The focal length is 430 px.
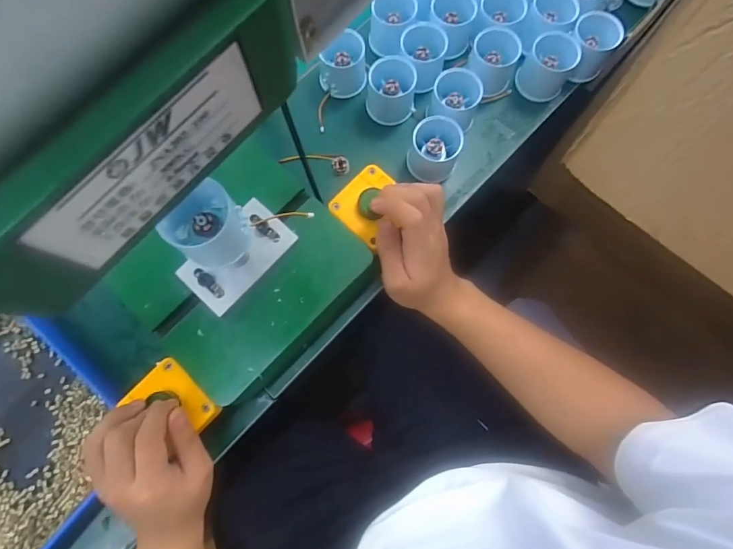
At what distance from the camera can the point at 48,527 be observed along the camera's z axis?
38.2 centimetres

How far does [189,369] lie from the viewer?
1.220 ft

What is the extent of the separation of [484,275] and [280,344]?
2.824 ft

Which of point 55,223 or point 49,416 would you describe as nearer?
point 55,223

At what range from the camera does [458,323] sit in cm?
44.1

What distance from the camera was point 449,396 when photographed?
1.736 feet

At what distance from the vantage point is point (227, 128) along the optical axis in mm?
141

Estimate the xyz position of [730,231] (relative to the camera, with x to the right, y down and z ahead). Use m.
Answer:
(0.505, -0.060, 0.608)

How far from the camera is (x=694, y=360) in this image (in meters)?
0.637

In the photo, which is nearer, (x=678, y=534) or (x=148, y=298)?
(x=678, y=534)

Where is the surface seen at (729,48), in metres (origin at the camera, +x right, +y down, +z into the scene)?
(0.314, -0.196, 0.376)

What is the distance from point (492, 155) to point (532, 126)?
0.068 m

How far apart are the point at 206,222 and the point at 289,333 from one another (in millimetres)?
127

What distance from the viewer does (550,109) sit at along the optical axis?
51.7 cm

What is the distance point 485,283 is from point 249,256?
87.2cm

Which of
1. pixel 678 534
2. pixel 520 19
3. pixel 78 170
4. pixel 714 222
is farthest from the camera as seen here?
pixel 714 222

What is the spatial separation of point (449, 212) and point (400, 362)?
0.204 m

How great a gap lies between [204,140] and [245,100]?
19 mm

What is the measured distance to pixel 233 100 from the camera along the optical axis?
133 mm

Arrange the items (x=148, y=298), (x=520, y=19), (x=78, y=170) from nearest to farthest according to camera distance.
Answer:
(x=78, y=170)
(x=148, y=298)
(x=520, y=19)

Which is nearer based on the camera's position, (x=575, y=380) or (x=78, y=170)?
(x=78, y=170)

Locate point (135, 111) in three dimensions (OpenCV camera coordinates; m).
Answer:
(-0.060, -0.042, 0.109)

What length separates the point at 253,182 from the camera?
1.348 feet
